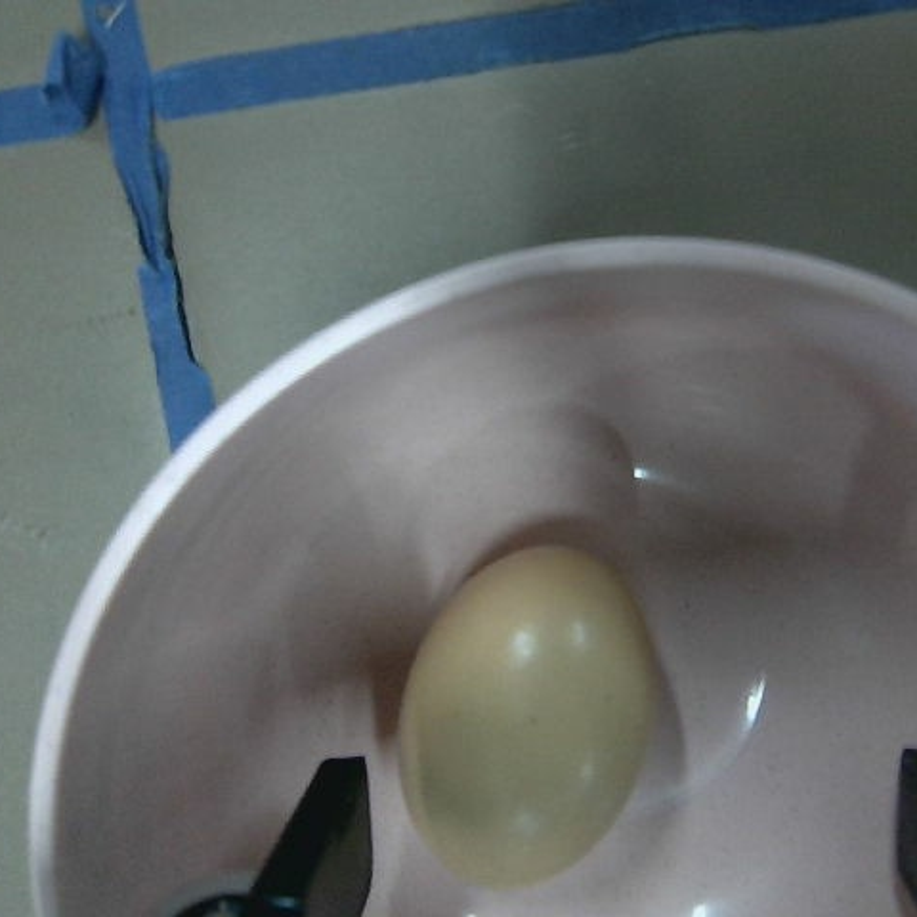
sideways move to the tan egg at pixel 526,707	left 2cm
